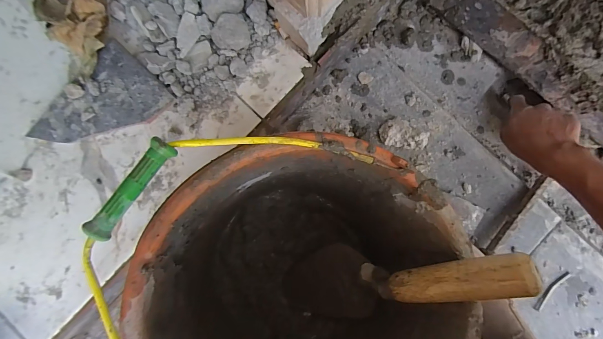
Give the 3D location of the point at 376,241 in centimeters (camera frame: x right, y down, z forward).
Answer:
(9.2, 8.8, 36.9)

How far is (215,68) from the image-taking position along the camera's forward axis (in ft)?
1.19

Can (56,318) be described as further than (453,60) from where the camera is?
No

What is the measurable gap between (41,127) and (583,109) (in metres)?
0.71

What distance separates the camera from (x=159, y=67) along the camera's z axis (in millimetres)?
365

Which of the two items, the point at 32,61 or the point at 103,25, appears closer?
the point at 103,25

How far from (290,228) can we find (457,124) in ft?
0.95

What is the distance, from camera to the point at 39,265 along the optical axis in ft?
1.21

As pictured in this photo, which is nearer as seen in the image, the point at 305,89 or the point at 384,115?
the point at 305,89

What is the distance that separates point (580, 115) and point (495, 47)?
156mm

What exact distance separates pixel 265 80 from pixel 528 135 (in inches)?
13.58

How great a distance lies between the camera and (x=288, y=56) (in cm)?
37.7

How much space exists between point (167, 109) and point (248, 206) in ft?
0.52

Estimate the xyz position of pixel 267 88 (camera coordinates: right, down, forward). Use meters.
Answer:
(-0.043, -0.102, 0.376)

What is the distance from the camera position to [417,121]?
1.465ft

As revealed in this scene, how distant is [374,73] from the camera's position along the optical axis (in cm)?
45.2

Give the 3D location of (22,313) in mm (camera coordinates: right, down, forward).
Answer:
(-333, 172, 358)

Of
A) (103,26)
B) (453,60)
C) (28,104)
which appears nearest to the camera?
(103,26)

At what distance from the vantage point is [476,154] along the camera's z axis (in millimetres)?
444

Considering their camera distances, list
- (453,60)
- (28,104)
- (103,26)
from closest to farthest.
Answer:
(103,26) < (28,104) < (453,60)

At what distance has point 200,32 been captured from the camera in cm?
35.9

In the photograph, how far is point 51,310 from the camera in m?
0.36

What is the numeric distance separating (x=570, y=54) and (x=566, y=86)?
5.6cm
